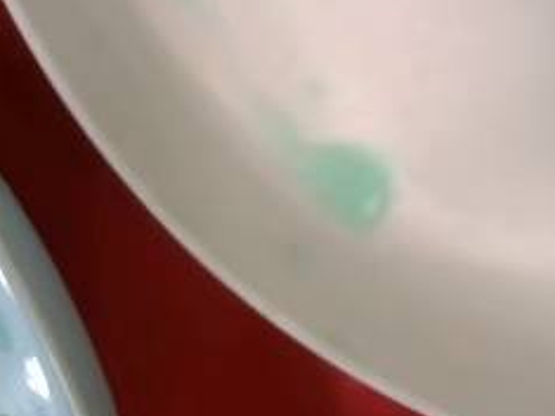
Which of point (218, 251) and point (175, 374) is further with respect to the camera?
point (175, 374)

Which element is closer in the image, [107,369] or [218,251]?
[218,251]

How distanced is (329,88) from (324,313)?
0.03m

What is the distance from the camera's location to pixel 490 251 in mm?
96

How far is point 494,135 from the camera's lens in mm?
95

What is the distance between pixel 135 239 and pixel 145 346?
0.01 metres

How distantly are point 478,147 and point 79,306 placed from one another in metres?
0.05

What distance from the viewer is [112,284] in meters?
0.10

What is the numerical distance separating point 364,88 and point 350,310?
0.084 feet

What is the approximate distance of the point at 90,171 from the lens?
99 millimetres

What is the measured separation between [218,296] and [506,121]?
4.0 cm

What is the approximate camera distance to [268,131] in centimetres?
9.3

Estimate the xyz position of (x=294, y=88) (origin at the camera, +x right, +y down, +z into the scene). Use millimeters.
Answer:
(1, -14, 93)

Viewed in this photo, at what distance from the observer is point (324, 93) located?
0.306 feet

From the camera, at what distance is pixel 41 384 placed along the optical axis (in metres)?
0.10

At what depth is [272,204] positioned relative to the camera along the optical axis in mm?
92

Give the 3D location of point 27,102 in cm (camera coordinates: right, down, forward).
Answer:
(-3.2, -1.4, 9.7)

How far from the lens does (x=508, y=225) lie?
0.10 meters

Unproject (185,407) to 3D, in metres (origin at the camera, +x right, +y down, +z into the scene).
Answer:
(-0.013, 0.028, 0.106)
